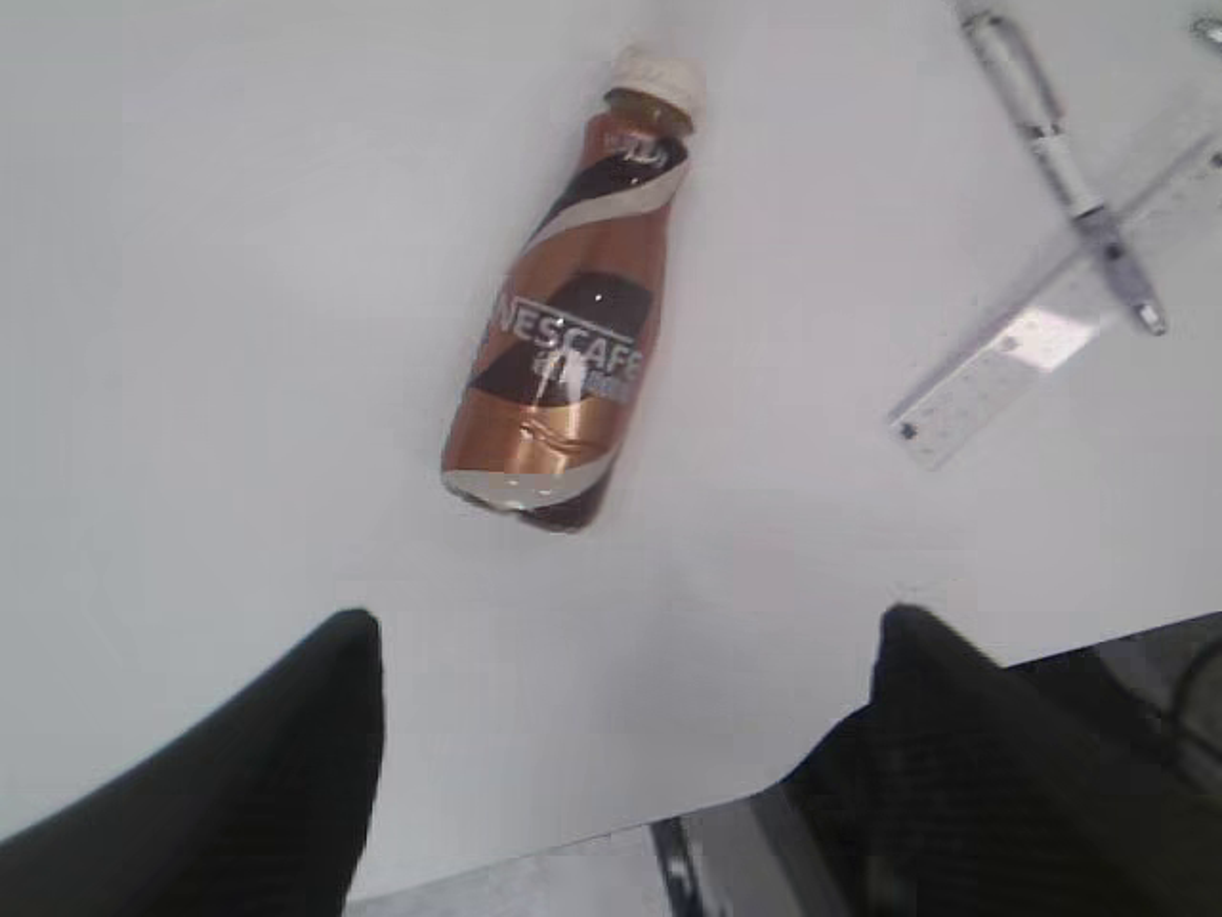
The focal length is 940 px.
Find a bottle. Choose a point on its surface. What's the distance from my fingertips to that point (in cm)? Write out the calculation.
Where the fingertips would meet: at (630, 673), depth ≈ 12.0 cm
Bottle: at (541, 421), depth ≈ 29.8 cm
Forward = object depth - fingertip depth = 29.8 - 12.0 = 17.8 cm
Right of the fingertips ≈ -2.5 cm
Down from the fingertips ≈ -3.3 cm
Total distance = √(forward² + right² + down²) = √(17.8² + (-2.5)² + (-3.3)²) = 18.3 cm
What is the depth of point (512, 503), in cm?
30.1
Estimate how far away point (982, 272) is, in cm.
35.8
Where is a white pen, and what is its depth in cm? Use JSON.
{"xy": [995, 37], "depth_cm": 34.6}
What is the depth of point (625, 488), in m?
0.359
